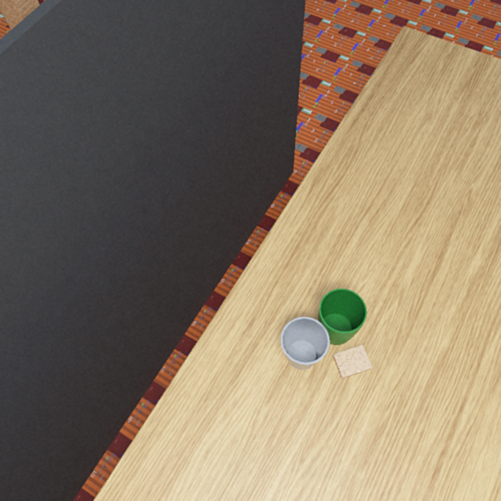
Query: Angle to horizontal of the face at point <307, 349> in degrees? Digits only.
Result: 1
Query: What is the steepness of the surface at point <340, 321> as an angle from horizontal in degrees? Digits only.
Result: 1
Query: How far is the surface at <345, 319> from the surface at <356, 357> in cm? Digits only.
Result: 7.6
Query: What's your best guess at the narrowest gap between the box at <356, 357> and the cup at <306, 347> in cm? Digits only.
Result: 2.6
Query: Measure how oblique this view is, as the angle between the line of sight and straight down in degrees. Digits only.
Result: 27
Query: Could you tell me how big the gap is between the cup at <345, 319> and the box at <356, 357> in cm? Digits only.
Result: 1.2
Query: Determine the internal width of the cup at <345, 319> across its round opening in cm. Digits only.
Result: 7.5
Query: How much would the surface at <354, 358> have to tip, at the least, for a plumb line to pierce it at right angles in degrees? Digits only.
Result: 0
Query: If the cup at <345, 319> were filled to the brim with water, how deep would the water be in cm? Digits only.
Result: 10.0
